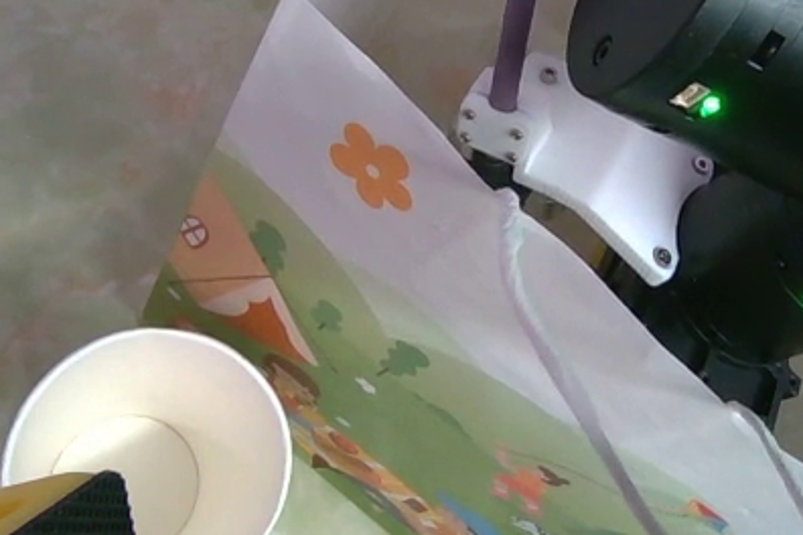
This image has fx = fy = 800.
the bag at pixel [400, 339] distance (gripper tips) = 6 inches
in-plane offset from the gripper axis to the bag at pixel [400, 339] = left 1 inch; down 3 inches
